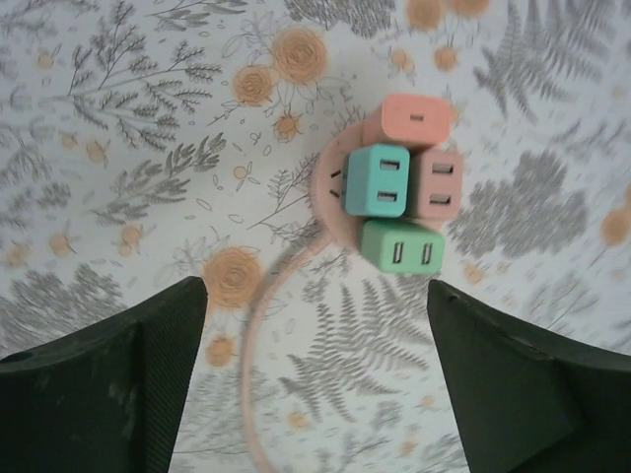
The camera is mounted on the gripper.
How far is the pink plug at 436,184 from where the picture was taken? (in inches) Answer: Roughly 8.9 inches from the viewpoint.
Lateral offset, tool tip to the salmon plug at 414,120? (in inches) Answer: 2.3 inches right, roughly.
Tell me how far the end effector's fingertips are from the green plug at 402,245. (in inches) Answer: The gap is 3.6 inches.
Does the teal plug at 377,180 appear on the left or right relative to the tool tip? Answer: Looks like right.
